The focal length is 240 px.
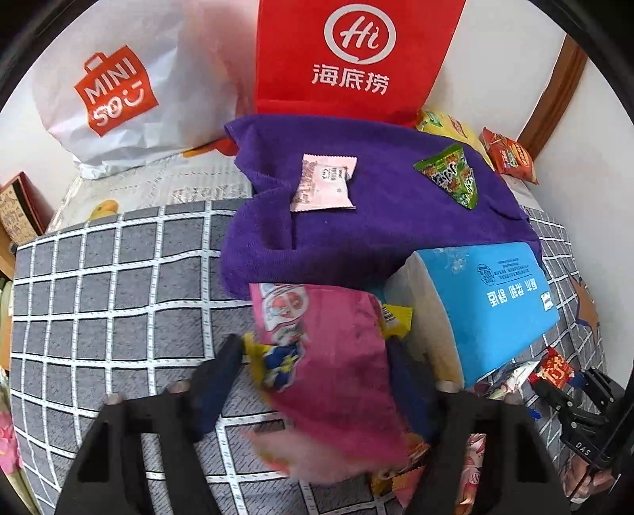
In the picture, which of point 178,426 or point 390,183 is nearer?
point 178,426

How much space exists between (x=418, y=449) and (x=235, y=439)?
10.4 centimetres

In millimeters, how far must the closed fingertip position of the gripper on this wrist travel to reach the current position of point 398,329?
49

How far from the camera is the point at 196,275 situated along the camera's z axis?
0.523 feet

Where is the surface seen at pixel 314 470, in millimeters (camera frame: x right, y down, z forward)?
(1, 88, 84)

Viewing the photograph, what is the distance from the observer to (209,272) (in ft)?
0.535

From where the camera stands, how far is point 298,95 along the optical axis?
237 millimetres

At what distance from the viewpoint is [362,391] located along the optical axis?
9.4 cm

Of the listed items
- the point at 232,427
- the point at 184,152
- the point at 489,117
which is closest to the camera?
the point at 232,427

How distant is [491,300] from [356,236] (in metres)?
0.116

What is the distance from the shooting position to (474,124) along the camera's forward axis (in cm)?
38.5

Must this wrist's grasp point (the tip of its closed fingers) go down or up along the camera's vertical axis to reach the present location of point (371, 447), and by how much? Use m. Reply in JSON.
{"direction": "down", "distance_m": 0.042}

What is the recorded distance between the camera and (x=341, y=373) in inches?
3.74

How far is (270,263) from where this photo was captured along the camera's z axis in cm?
14.0

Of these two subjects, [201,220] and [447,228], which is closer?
[201,220]

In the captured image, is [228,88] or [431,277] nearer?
[431,277]

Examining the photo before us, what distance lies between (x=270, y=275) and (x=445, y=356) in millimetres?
112

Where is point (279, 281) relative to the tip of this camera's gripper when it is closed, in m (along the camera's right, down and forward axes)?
(-0.020, -0.030, 0.019)

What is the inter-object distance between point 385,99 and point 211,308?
1.016 ft

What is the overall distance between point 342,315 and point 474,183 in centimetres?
27.8

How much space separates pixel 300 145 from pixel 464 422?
0.280 m

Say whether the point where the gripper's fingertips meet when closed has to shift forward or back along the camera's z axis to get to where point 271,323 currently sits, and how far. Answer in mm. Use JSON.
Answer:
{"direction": "back", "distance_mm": 20}

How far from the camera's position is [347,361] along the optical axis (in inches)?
3.80

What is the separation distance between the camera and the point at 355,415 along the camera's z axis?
0.091 meters

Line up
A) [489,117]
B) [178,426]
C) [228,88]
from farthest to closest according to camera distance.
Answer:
[489,117] > [228,88] > [178,426]

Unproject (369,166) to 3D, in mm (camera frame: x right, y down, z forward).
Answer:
(64, -123, 255)

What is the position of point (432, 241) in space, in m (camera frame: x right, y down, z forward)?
(0.112, -0.031, 0.209)
